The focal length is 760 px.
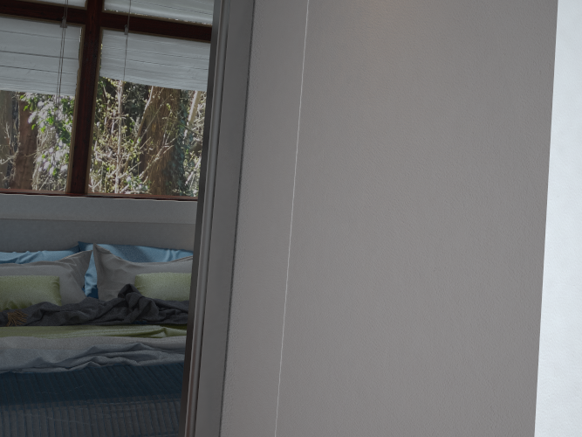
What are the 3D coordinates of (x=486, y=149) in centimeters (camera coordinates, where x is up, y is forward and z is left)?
(7, 80, -20)

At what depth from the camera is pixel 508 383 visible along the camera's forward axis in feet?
2.53

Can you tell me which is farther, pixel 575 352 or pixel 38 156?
pixel 38 156

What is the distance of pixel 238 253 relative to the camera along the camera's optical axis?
142 centimetres

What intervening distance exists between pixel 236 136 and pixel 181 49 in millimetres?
4329

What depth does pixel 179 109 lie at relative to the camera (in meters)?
5.61

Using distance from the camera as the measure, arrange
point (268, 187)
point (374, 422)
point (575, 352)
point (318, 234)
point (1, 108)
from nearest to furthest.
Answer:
1. point (575, 352)
2. point (374, 422)
3. point (318, 234)
4. point (268, 187)
5. point (1, 108)

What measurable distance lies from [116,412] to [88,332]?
82cm

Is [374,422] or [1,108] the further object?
[1,108]

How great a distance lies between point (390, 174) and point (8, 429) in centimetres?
246

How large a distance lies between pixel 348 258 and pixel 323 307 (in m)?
0.10

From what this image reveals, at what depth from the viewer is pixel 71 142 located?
17.4 ft

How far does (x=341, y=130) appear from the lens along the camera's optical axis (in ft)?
3.54

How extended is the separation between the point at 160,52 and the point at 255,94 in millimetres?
4300

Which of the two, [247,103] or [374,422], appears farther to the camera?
[247,103]

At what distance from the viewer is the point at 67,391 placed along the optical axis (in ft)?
10.7

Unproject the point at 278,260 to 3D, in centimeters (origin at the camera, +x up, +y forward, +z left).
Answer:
(-6, 126, 2)

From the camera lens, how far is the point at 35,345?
12.0 ft

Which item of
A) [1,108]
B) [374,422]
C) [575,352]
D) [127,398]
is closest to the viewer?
[575,352]

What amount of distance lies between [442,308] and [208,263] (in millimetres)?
638

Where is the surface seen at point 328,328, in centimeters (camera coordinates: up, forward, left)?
(-15, 110, -5)

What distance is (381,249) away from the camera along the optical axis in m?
0.98

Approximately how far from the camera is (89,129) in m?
5.34
